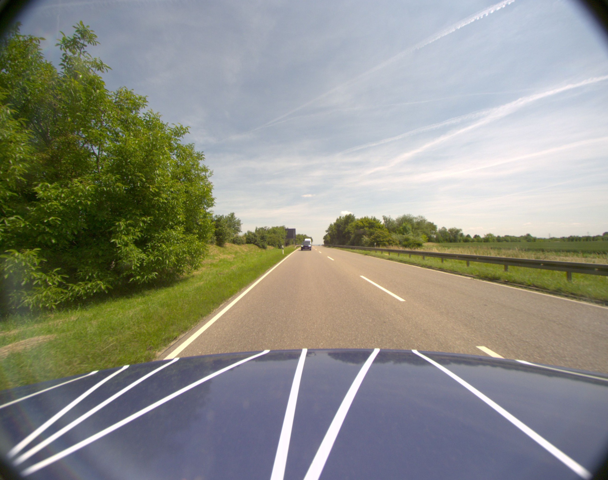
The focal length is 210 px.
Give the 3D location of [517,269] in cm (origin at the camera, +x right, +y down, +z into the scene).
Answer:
(786, 100, 789)

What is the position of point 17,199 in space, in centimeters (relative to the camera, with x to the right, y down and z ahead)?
(-679, -100, 503)

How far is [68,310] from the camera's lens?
5.79m

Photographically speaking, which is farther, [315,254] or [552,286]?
[315,254]

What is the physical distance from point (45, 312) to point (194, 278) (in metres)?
6.17

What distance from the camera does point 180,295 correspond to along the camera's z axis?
22.3ft

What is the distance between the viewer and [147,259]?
6.43 m

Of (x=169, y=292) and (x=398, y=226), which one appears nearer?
(x=169, y=292)

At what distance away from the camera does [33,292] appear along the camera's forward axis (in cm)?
508

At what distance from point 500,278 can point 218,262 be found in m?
16.1

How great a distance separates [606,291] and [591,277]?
0.72 m

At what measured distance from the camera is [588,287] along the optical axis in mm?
6377

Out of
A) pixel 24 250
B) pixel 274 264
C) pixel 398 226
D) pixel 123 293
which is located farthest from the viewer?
pixel 398 226

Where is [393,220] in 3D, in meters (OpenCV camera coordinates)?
(26.52, -6.52, 63.73)

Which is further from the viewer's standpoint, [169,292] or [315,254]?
[315,254]

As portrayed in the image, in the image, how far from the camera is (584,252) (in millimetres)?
21310

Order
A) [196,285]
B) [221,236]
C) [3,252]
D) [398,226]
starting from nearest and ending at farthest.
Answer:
[3,252] < [196,285] < [221,236] < [398,226]

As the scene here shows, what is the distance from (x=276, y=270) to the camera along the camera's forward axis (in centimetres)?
1228

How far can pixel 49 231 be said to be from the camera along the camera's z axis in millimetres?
4925

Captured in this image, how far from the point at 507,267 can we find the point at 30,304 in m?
14.2

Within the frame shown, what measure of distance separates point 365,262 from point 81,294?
14624 mm

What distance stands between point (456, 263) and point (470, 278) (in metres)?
5.65

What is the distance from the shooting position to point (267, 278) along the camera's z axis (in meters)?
9.76
